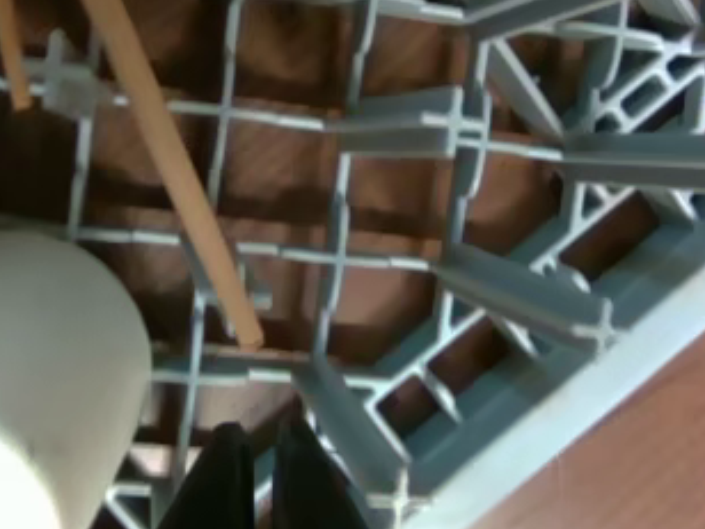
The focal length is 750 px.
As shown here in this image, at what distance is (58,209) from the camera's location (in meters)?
0.211

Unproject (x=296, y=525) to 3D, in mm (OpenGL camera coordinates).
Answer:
(-6, -25, -72)

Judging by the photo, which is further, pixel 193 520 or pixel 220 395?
pixel 220 395

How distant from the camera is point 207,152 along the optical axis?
0.217m

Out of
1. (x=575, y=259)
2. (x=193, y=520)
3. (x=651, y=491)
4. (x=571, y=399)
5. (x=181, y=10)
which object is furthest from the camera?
(x=651, y=491)

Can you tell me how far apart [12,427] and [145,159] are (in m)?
0.112

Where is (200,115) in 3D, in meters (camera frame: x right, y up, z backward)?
(-0.045, 0.043, -0.211)

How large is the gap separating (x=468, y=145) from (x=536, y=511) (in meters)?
0.133

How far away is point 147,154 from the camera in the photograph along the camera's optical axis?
216 millimetres

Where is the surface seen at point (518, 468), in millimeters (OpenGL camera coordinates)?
(47, -59, -231)

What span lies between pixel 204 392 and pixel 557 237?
0.393 ft

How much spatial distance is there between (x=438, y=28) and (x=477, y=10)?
0.026 meters

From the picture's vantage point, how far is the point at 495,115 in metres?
0.241

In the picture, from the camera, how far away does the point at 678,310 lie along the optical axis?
0.237m

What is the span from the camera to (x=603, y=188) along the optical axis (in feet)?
0.779

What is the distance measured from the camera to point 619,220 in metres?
0.258

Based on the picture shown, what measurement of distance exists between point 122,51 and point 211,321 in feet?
0.342

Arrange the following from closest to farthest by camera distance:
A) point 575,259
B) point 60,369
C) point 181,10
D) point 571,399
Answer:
point 60,369 < point 181,10 < point 571,399 < point 575,259

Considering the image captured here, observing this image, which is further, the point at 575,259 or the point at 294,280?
the point at 575,259

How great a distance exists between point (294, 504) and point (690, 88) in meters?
0.214

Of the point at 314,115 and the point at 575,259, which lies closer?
the point at 314,115

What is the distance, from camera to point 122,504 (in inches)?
8.43

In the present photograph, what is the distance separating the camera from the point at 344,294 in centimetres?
23.9
